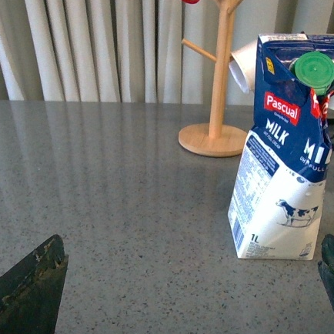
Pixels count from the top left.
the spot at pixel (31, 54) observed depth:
72.6cm.
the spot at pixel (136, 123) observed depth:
63.3cm.
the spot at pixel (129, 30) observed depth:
66.1cm.
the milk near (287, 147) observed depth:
24.7cm.
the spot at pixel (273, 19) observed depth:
64.2cm.
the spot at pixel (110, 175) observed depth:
43.8cm.
